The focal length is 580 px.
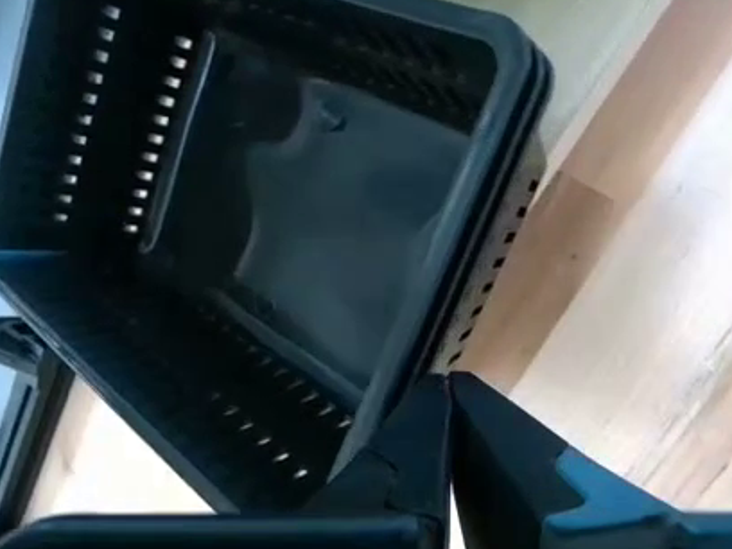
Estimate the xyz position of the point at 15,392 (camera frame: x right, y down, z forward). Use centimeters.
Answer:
(-22.0, 7.4, 36.9)

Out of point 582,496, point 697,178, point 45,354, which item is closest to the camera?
point 582,496

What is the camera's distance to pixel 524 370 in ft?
0.67

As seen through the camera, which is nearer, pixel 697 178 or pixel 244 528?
pixel 244 528

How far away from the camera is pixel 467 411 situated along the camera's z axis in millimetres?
86

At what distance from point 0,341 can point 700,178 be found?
1.241ft

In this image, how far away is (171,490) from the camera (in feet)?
1.02

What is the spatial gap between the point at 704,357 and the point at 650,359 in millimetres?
15

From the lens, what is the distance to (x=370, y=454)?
72 mm

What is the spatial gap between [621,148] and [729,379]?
0.08 m

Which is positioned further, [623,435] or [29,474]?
[29,474]

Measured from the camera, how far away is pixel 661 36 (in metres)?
0.18

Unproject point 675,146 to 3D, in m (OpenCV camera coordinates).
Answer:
(0.097, -0.040, 0.179)

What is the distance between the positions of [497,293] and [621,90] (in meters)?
0.08

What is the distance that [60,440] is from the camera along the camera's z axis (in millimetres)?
371

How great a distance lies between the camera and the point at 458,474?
8.7 centimetres

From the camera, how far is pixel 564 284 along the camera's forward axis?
0.20 metres

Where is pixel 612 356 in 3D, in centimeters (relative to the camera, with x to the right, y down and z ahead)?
(8.1, 2.7, 18.7)

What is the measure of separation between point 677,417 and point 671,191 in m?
0.07

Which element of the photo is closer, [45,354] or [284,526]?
[284,526]

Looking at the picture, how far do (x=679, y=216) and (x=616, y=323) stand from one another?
1.53 inches

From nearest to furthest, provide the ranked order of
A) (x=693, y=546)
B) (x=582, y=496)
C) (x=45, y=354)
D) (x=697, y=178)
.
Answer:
1. (x=693, y=546)
2. (x=582, y=496)
3. (x=697, y=178)
4. (x=45, y=354)

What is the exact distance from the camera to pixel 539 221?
202 millimetres
